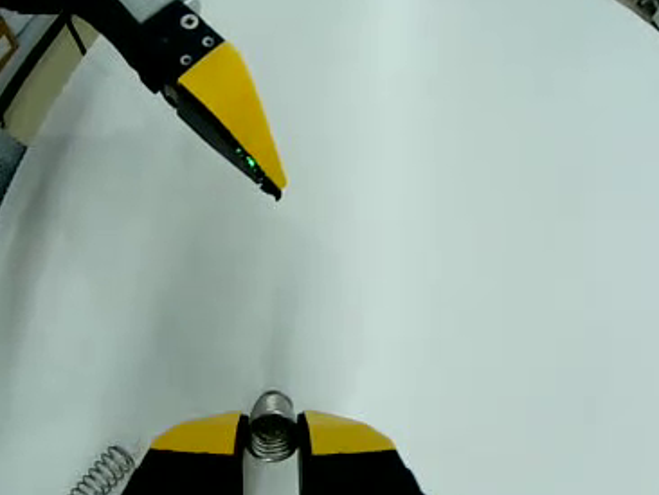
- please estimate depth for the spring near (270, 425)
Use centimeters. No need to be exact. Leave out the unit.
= 11
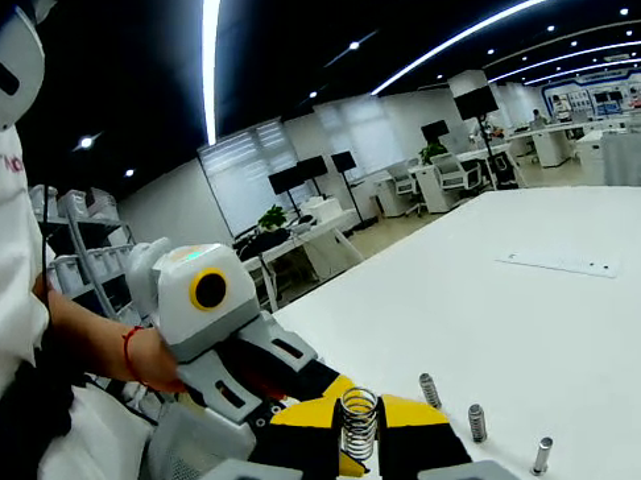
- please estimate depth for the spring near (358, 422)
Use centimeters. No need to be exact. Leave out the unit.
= 10
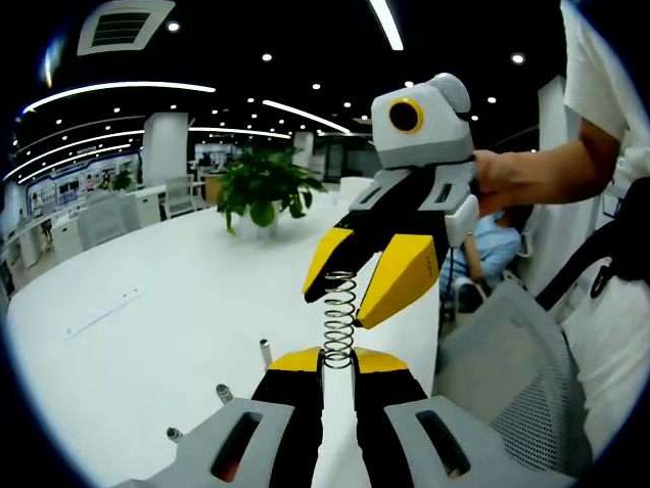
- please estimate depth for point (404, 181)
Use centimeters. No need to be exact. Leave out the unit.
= 15
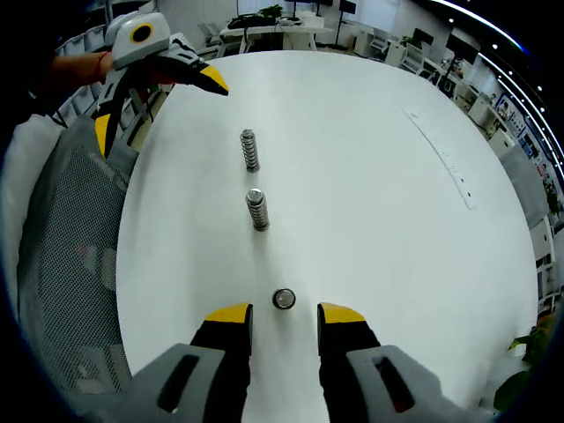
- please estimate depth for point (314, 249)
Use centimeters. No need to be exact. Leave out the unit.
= 19
